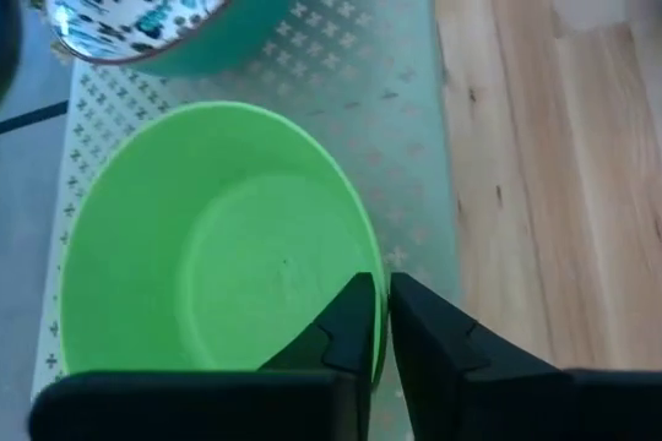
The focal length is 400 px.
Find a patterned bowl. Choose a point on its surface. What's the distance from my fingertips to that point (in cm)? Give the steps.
Where the fingertips would meet: pixel (384, 294), depth ≈ 11.0 cm
Patterned bowl: pixel (114, 28), depth ≈ 17.8 cm
Ahead = object depth - fingertip depth = 17.8 - 11.0 = 6.8 cm
Right of the fingertips ≈ -11.6 cm
Down from the fingertips ≈ -10.8 cm
Total distance = sqrt(ahead^2 + right^2 + down^2) = sqrt(6.8^2 + (-11.6)^2 + (-10.8)^2) = 17.2 cm
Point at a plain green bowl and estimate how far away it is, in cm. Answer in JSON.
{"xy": [223, 237], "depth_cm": 14.5}
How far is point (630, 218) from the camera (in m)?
0.236
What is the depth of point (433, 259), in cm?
14.1
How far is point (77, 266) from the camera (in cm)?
12.0
